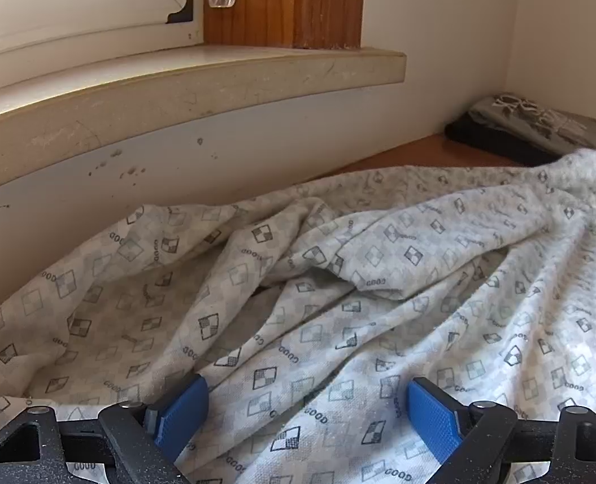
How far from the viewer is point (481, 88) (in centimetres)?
63.7

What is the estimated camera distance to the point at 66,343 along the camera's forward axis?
16.0 centimetres

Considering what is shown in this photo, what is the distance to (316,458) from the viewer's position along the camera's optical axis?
0.12m

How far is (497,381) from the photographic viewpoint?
5.68 inches

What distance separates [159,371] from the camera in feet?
0.48

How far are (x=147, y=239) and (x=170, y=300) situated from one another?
32 mm

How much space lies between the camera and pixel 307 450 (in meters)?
0.12

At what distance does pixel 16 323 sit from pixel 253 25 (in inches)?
10.35

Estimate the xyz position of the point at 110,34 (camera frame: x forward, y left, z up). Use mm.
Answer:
(268, 141, 160)

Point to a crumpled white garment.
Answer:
[355, 291]

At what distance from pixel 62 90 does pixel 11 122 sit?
31mm

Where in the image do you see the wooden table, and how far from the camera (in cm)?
[445,150], 47.5 cm

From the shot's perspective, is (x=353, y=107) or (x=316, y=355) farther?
(x=353, y=107)

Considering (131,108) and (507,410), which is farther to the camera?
(131,108)

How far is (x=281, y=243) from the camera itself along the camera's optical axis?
202 millimetres

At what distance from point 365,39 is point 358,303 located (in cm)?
26.7

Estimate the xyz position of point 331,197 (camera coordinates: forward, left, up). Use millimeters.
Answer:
(266, -21, 28)

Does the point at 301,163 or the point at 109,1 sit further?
the point at 301,163

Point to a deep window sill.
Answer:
(129,94)

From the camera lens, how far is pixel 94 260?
179 mm
